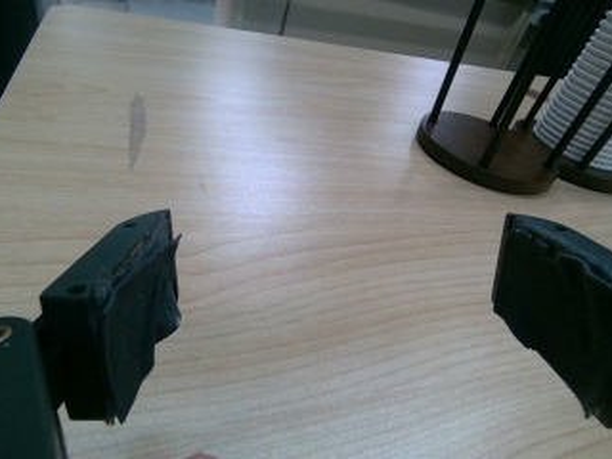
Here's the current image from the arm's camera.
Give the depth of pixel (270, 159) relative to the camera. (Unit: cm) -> About 24.9 cm
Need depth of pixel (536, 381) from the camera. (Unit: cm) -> About 16.6 cm
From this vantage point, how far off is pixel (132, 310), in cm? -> About 7.5 cm
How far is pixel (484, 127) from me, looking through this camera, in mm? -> About 350 mm
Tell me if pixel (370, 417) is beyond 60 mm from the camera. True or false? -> True
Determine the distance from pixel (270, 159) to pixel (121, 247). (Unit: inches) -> About 7.0 in
